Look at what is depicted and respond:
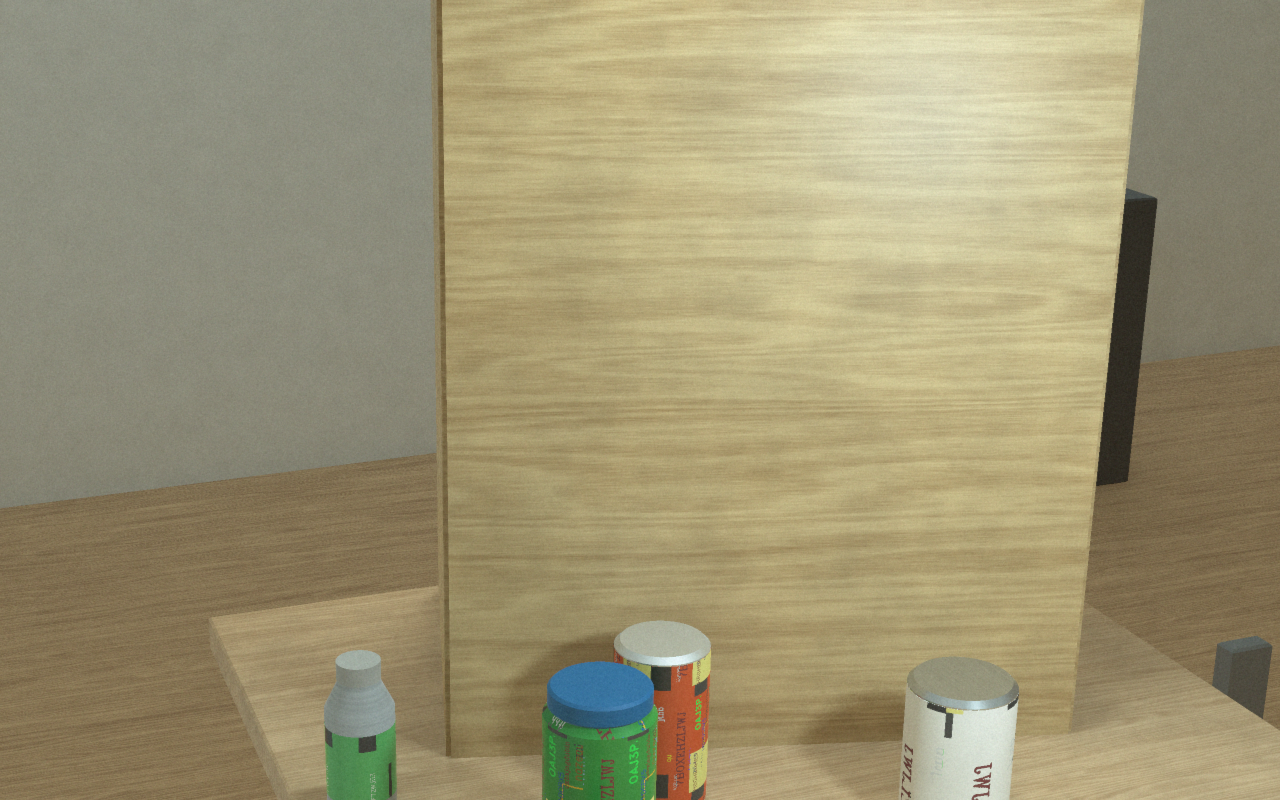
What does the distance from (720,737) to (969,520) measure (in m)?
0.242

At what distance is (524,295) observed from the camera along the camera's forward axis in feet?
4.169

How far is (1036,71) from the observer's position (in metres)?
1.265

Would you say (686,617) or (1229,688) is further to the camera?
(1229,688)

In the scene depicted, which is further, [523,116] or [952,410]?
[952,410]

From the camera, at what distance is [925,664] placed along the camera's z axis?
128.3 centimetres

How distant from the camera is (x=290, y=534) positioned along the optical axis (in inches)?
142.98

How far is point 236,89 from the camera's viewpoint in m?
3.683

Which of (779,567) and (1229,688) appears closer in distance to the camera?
(779,567)

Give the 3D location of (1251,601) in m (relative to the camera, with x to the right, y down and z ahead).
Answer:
(1.103, 0.363, 3.422)

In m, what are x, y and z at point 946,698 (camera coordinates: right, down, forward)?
(0.200, 0.195, 1.237)

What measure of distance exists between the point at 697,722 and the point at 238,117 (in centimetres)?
266.8

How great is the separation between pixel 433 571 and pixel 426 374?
26.18 inches

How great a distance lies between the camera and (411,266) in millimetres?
3940

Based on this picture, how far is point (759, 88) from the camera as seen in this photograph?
1246 millimetres

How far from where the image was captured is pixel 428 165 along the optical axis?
3.891 m

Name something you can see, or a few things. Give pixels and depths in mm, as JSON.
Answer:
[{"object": "bottle", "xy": [360, 731], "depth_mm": 1259}]

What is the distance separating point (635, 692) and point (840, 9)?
1.510ft
